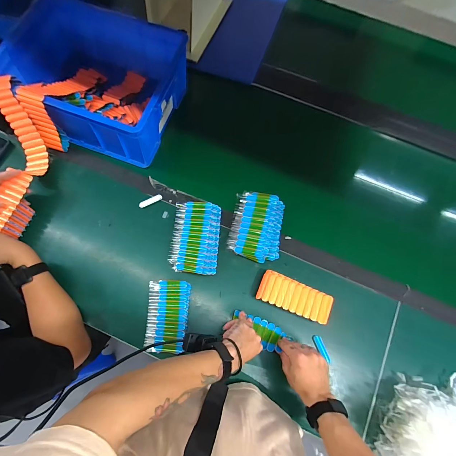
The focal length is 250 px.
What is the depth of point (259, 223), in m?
0.59
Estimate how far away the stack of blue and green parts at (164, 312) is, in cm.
56.5
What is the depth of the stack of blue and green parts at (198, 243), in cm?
59.7
